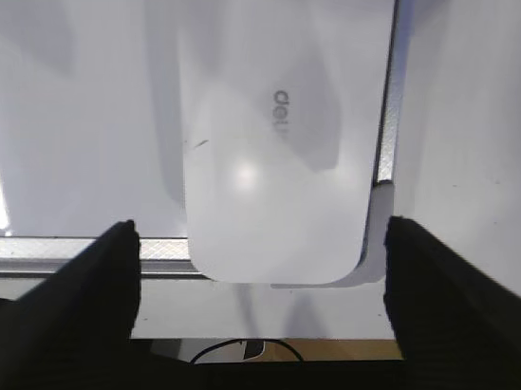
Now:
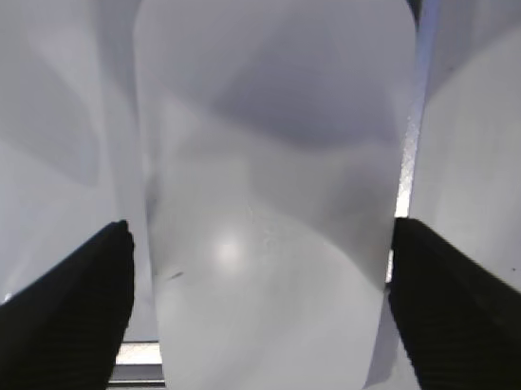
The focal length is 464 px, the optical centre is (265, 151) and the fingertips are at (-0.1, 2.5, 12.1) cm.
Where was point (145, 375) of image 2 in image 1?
[170, 268]
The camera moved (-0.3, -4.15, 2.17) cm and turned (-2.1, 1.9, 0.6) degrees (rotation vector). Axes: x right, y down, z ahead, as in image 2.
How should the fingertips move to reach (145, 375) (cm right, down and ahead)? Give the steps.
In image 1: (170, 268)
Lens distortion: small
Corrected for the turn = (170, 268) rotated by (2.1, -1.9, -0.6) degrees = (156, 252)
Disparity in y = 252 - 375 = -123 px
Pixels from centre = 252 - 151 = 101 px
Depth = (focal length * move down - pixels from centre * move ahead) / disparity = (464 * (-4.15) - 101 * 2.17) / (-123) = (-1925.6 - 219.17) / (-123) = -2144.77 / (-123) = 17.4 cm
Right of the camera = (x - centre x) * depth / focal length = (145 - 265) * 17.4 / 464 = -4.5 cm
Down from the camera = (y - centre y) * depth / focal length = (375 - 151) * 17.4 / 464 = 8.4 cm
From the fingertips = (right, down, depth) - fingertips = (-4.5, 8.4, 17.4) - (-0.1, 2.5, 12.1) = (-4.4, 5.9, 5.3) cm
Between the fingers? no
